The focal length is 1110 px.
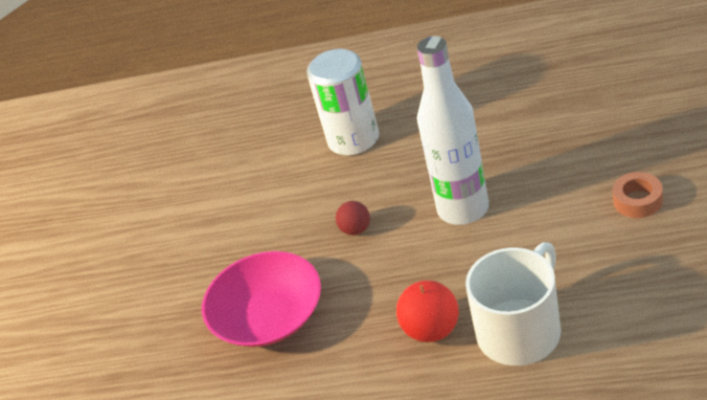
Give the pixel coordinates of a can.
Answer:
(343,101)

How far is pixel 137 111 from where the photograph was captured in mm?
1547

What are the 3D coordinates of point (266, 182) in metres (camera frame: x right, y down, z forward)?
(-0.108, -0.022, 1.383)

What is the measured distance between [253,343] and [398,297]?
0.165 m

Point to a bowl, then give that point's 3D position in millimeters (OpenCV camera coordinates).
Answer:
(261, 299), at (-103, 110, 1237)

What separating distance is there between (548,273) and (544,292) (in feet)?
0.141

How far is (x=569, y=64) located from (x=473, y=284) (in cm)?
43.7

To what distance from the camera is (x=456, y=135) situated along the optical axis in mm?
1172

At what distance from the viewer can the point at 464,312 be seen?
3.837 feet

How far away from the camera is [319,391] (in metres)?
1.133

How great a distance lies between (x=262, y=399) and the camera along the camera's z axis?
3.744ft

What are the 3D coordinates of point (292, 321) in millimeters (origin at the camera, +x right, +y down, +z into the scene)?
(-66, 131, 1204)

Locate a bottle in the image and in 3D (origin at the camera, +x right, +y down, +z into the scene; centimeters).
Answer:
[449,139], at (10.2, -6.4, 117.4)

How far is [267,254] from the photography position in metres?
1.246

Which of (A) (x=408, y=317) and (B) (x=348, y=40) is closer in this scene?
(A) (x=408, y=317)

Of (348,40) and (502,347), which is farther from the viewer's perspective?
(348,40)

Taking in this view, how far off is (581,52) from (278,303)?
0.531 meters

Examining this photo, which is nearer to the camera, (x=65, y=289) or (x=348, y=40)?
(x=65, y=289)

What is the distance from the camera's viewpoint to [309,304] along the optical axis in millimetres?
1201

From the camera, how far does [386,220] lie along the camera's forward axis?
1.291m
